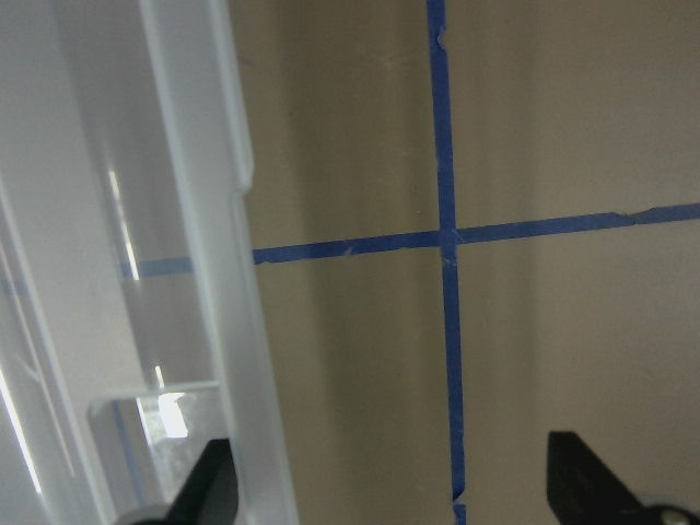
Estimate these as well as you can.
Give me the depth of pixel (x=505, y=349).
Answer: 338 mm.
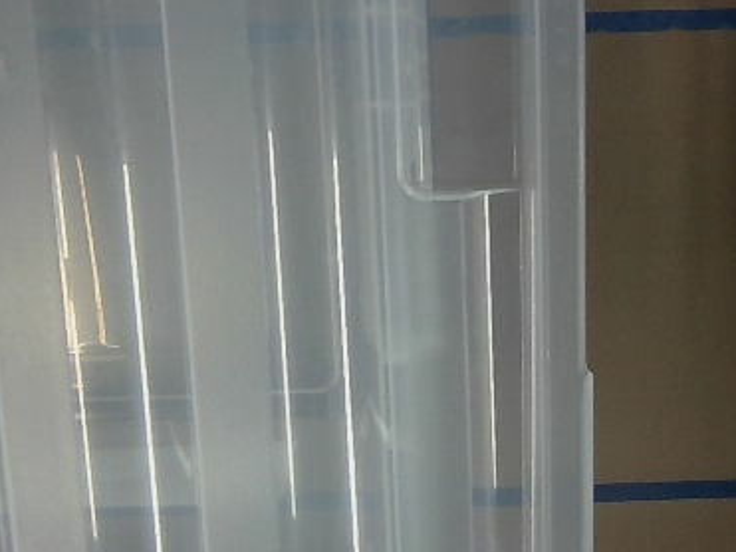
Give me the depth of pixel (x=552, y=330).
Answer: 280 mm.
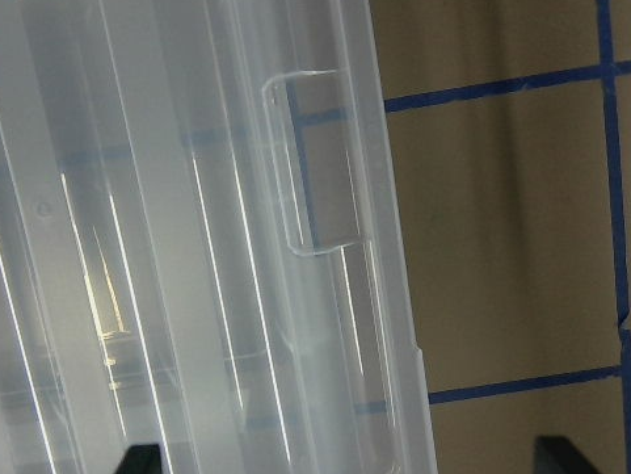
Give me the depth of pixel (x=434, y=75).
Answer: 457 mm.
